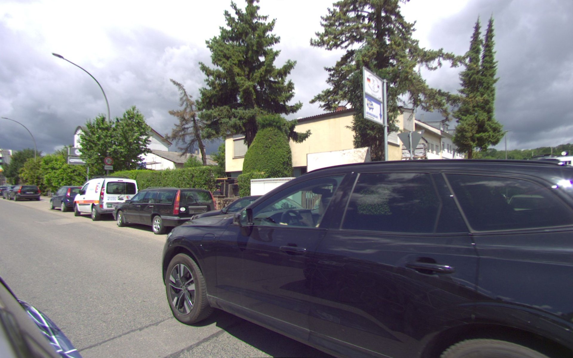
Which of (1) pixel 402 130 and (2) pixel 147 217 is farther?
(1) pixel 402 130

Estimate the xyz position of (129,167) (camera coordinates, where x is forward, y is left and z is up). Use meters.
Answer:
(23.54, 12.07, 0.78)

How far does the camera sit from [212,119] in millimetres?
14682

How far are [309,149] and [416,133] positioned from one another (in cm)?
1222

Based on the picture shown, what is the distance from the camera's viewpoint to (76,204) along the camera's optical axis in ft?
48.4

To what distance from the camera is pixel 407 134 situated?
9.60 meters

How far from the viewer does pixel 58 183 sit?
3315cm

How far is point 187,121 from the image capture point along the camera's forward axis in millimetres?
17106

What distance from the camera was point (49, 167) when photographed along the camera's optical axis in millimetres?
33228

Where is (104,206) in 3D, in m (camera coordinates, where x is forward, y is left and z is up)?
(12.43, 7.42, -1.15)

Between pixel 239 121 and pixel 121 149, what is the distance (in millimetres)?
12455

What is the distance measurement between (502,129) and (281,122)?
1440 cm

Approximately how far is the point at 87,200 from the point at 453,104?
16.8 m

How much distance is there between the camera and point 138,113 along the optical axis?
23.9 meters

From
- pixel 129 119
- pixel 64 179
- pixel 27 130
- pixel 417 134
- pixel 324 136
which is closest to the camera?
pixel 417 134

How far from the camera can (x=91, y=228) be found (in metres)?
10.4

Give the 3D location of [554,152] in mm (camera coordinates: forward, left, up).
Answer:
(1588, -1455, 133)

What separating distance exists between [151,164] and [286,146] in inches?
1198

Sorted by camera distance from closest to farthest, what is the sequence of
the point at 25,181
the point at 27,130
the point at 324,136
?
the point at 324,136, the point at 27,130, the point at 25,181

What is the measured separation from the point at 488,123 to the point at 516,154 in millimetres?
20094

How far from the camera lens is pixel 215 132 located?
15.0m

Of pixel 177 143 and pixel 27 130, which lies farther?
pixel 27 130

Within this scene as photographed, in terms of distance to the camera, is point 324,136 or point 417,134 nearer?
point 417,134
